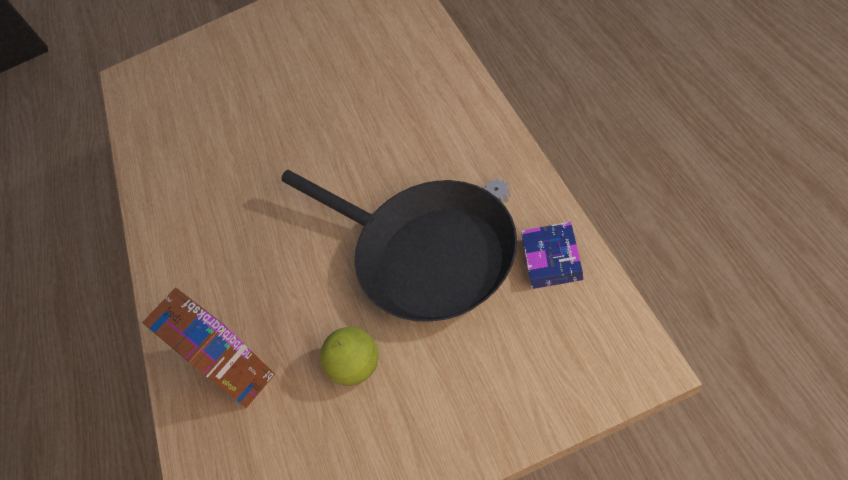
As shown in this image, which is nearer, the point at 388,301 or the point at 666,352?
the point at 666,352

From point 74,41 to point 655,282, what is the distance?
2676 millimetres

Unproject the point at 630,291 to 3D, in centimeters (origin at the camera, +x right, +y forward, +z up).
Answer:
(28.1, 97.0, -7.0)

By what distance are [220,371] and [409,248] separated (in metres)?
0.331

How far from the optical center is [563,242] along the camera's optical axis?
1.003 meters

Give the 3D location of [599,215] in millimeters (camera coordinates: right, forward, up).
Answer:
(504, 2046, 70)

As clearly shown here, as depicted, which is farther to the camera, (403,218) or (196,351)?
(403,218)

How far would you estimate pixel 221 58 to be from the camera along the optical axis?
1451 mm

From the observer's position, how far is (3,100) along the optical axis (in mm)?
3020

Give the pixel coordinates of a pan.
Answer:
[428,247]

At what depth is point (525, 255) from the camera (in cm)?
100.6

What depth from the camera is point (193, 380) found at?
3.450 ft

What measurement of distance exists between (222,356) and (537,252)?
1.469ft

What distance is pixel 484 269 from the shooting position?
3.400 ft

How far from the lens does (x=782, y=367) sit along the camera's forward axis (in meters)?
1.702

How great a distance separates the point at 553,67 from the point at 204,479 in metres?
1.850

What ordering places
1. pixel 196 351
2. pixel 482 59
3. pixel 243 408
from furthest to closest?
pixel 482 59
pixel 243 408
pixel 196 351

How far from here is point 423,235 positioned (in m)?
1.094
